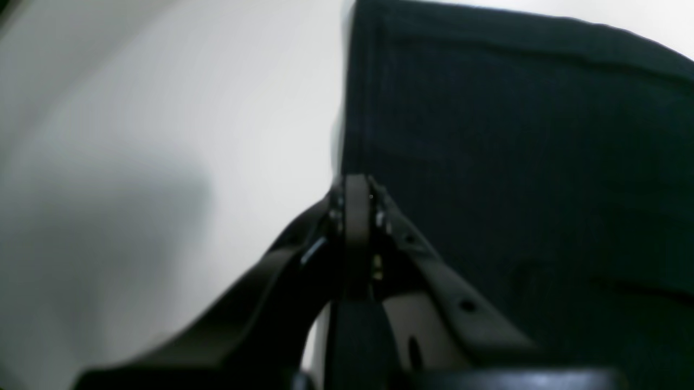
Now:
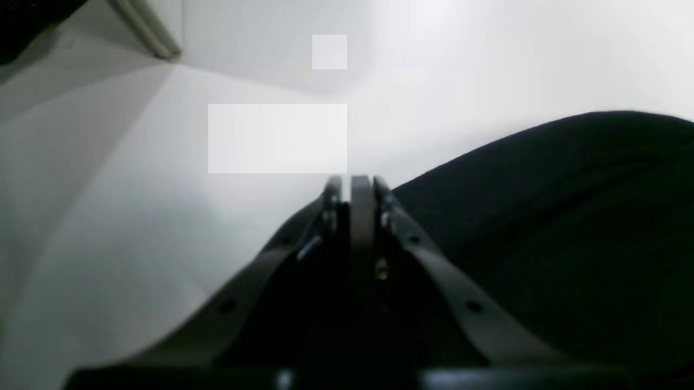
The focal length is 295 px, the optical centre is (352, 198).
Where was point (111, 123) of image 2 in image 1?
out of view
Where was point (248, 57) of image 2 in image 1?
out of view
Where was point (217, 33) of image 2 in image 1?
out of view
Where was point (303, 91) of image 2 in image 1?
out of view
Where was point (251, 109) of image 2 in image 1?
out of view
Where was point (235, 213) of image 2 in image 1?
[327, 61]
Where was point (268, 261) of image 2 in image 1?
on the gripper
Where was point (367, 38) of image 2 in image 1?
out of view
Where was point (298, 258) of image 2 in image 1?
on the gripper
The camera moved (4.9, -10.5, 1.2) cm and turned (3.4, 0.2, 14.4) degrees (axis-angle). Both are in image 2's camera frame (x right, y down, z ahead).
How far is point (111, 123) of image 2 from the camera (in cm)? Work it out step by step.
Match in image 1: out of view, so can't triangulate
Estimated depth ≈ 27.4 cm
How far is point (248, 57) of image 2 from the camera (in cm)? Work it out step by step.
Match in image 1: out of view, so can't triangulate
Estimated depth ≈ 27.9 cm
